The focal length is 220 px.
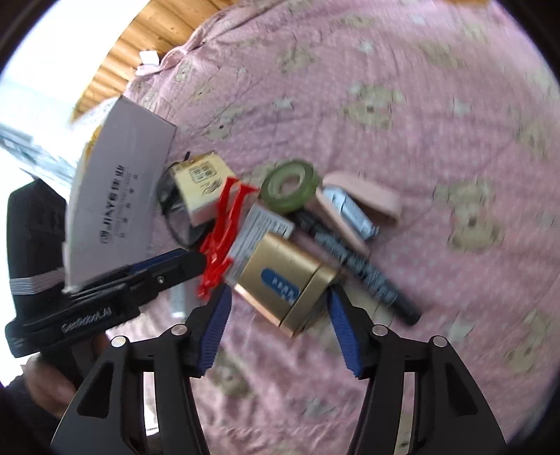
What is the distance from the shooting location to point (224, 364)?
182 millimetres

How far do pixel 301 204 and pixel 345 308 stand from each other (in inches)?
3.50

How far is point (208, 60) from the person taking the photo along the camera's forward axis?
0.300 m

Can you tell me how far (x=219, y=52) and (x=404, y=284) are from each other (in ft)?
1.478

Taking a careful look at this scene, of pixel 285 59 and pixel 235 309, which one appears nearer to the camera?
pixel 235 309

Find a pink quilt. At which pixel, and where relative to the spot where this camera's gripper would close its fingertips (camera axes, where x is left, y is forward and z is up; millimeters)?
(402, 87), offset (-119, 18, 175)

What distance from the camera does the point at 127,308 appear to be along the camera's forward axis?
0.085m

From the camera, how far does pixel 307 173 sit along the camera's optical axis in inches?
6.47

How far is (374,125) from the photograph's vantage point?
15.7cm

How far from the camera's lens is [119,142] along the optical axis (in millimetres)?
216

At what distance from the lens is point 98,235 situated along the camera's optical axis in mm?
203

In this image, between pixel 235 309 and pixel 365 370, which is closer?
pixel 365 370

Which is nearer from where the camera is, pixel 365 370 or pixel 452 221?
pixel 365 370

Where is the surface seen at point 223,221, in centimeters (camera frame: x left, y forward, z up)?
(4.6, 17.8, 0.8)

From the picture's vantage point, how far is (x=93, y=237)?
196 millimetres

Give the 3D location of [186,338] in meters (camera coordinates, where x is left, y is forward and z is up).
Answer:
(0.035, 0.070, -0.041)

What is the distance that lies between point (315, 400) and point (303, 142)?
0.227 metres

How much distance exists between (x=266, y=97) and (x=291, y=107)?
0.045m
